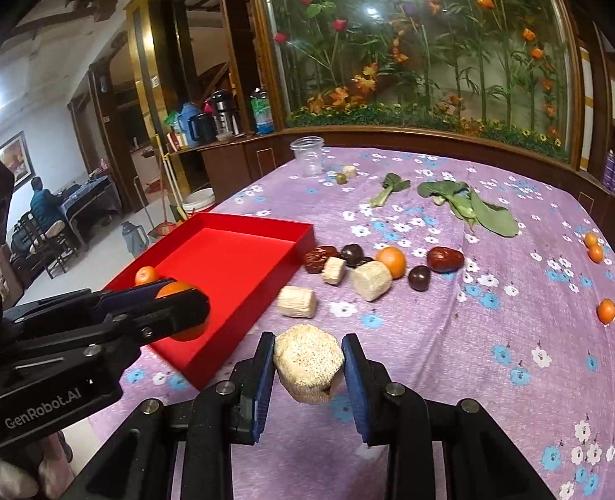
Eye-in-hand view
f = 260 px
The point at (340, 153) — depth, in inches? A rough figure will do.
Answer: That's 28in.
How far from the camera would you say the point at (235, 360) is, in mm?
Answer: That's 211mm.
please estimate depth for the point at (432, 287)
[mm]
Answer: Roughly 253mm from the viewpoint.
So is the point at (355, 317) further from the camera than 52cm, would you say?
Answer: no
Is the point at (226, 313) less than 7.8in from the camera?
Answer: no
